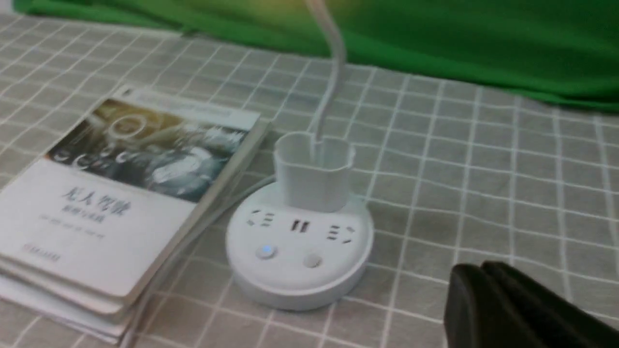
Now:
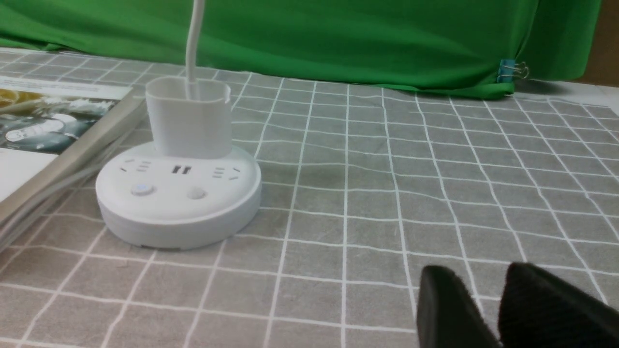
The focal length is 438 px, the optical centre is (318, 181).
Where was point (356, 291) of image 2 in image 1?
out of view
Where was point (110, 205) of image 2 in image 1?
[237, 265]
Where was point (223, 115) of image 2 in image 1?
[340, 180]
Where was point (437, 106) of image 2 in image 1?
[579, 125]
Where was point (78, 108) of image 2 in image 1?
[212, 140]
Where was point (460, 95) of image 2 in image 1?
[610, 110]
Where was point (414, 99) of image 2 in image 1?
[554, 113]
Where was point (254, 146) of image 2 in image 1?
[368, 177]
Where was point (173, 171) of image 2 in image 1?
[293, 227]
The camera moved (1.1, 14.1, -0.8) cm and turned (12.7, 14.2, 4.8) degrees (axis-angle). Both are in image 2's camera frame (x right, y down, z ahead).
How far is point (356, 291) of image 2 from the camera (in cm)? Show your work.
In image 1: out of view, so can't triangulate
Depth ~ 31.6 cm
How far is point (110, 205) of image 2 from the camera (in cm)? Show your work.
In image 1: (237, 265)
Lens distortion: small
Corrected for the turn = (237, 265) rotated by (-12.7, -14.2, -4.8) degrees = (118, 397)
Shift in y = 397 - 205 = 192 px
Pixels from centre = 397 - 181 = 216 px
Depth = (focal length * move down - pixels from centre * move ahead) / shift = (438 * 14.1 - 216 * (-0.8)) / 192 = (6175.8 - (-172.8)) / 192 = 6348.6 / 192 = 33.1 cm
